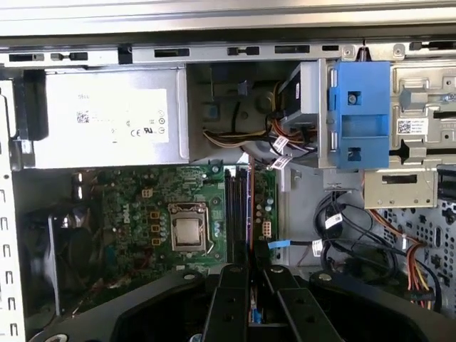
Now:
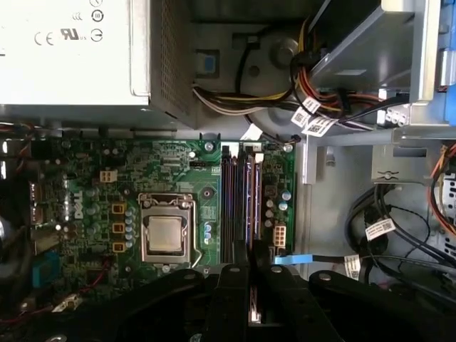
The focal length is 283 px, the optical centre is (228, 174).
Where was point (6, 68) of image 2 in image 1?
[116, 148]
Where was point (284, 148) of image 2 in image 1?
[267, 168]
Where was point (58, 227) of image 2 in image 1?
[114, 229]
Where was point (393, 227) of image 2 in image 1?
[341, 219]
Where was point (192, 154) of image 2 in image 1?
[204, 175]
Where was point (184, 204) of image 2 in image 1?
[200, 210]
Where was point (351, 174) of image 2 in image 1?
[316, 183]
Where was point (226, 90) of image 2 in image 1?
[226, 130]
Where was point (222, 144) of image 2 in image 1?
[224, 167]
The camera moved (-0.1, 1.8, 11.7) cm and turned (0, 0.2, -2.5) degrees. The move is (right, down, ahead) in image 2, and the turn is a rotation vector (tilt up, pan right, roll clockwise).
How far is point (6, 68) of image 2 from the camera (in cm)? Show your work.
Same point in image 1: (116, 148)
Lens distortion: small
With the camera's turn undone = (116, 148) rotated by (0, -0.2, 2.5) degrees = (116, 143)
Disparity in x = 116 - 6 = 110 px
Pixels from centre = 116 - 228 = -112 px
Depth = (focal length * move right - pixels from centre * move ahead) / disparity = (283 * (-0.1) - (-112) * 11.7) / 110 = (-28.3 - (-1310.4)) / 110 = 1282.1 / 110 = 11.7 cm
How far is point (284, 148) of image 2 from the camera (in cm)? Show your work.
Same point in image 1: (267, 168)
Lens distortion: small
With the camera's turn undone = (267, 168) rotated by (0, -0.2, 2.5) degrees = (266, 170)
Disparity in y = 170 - 148 = 22 px
Pixels from centre = 170 - 174 = -4 px
Depth = (focal length * move down - pixels from centre * move ahead) / disparity = (283 * 1.8 - (-4) * 11.7) / 22 = (509.4 - (-46.8)) / 22 = 556.2 / 22 = 25.3 cm
